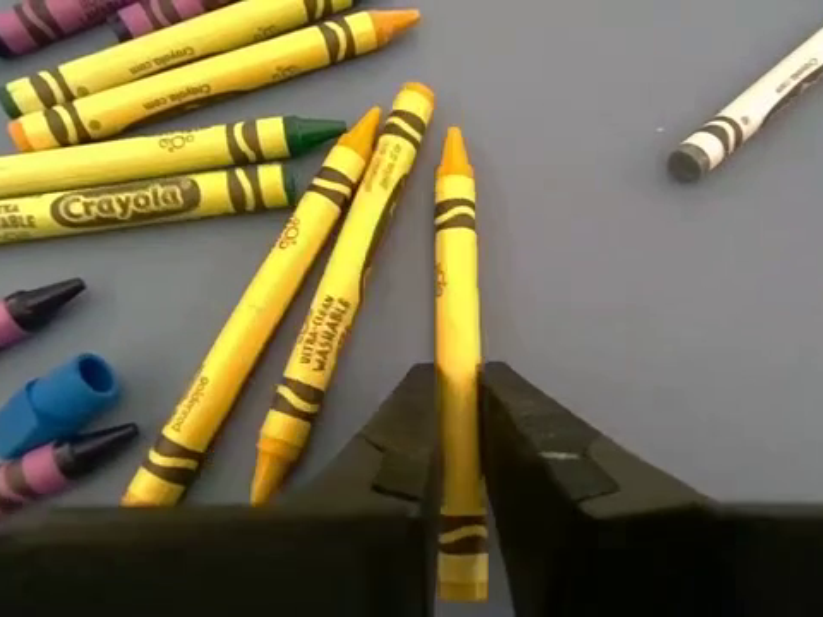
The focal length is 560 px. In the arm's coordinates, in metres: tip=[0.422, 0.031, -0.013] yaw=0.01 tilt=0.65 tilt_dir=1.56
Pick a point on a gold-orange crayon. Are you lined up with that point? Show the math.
Gold-orange crayon: pixel (455, 257)
Spot straight below the gripper: (462, 401)
Gap right in the image ≈ -0.002 m
Gap up in the image ≈ 0.028 m
Image right, in the arm's axes = (cos(yaw), sin(yaw)) = (cos(0.01), sin(0.01)) = (1.000, 0.010)
Image up, in the arm's axes = (-sin(yaw), cos(yaw)) = (-0.010, 1.000)
Move = gap right · image right + gap up · image up = -0.002 · (1.000, 0.010) + 0.028 · (-0.010, 1.000) = (-0.002, 0.028) m
Target = tip + move = (0.422, 0.031) + (-0.002, 0.028) = (0.420, 0.059) m
Distance to move = √((-0.002)² + 0.028²) = 0.028 m
Lined up (within 0.02 m)? 0.028 ≥ 0.02, so no
